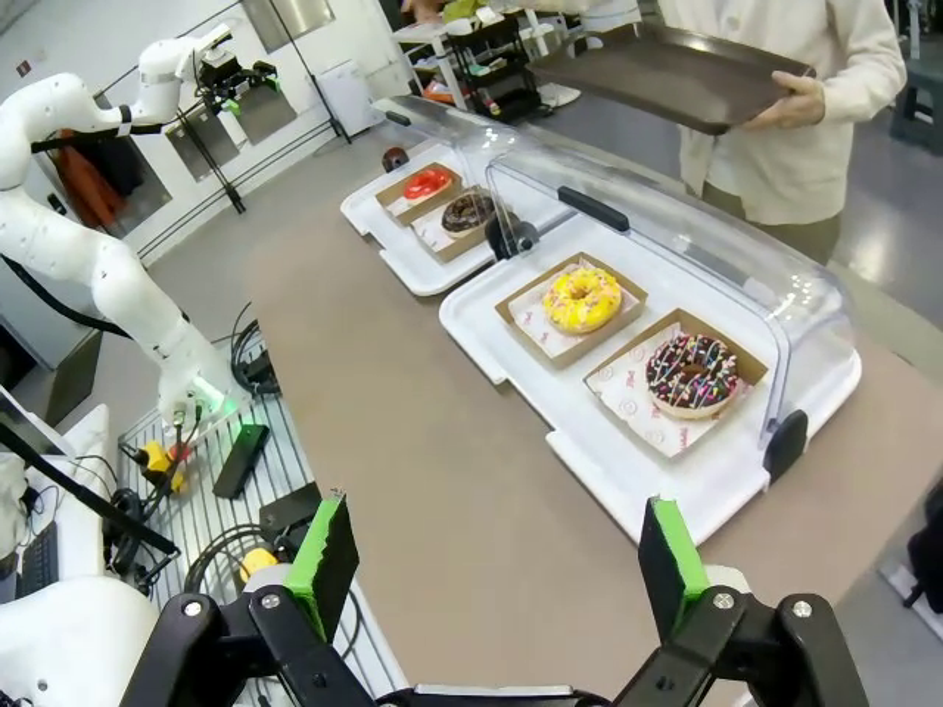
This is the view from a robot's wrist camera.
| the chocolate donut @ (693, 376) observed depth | 49 centimetres |
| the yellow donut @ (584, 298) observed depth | 62 centimetres |
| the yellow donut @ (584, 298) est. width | 9 centimetres |
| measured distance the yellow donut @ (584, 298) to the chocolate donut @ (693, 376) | 18 centimetres |
